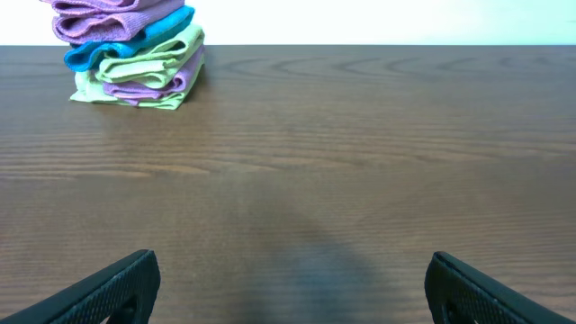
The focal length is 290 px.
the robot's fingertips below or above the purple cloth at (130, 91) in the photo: Below
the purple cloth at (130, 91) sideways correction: Left: 20.9 centimetres
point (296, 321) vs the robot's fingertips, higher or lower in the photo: Lower
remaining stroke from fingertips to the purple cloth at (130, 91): 31.1 centimetres
